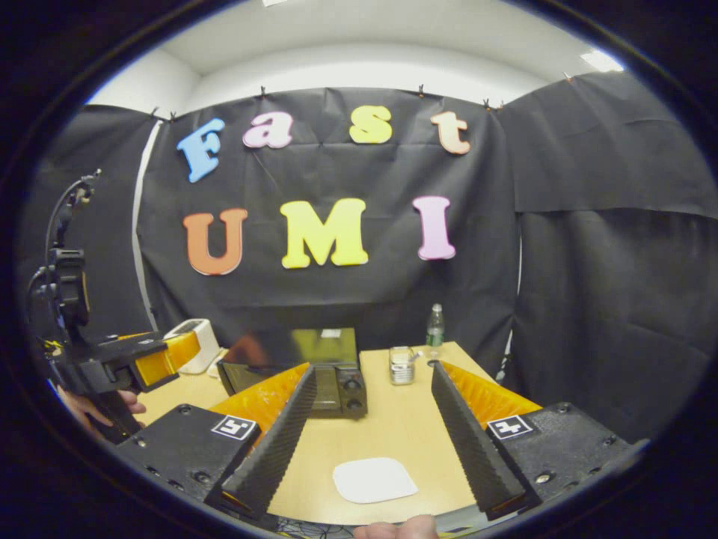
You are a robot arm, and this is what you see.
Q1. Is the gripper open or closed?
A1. It's open.

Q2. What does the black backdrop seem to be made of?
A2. It seems to be made of fabric or a similar thin sheet material.

Q3. Can you tell me whether the oven seen at column 311, row 352 or point column 372, row 134 is closer to the camera?
A3. Closer: the oven seen at column 311, row 352

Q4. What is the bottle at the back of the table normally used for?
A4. It is normally used for holding water or another drink.

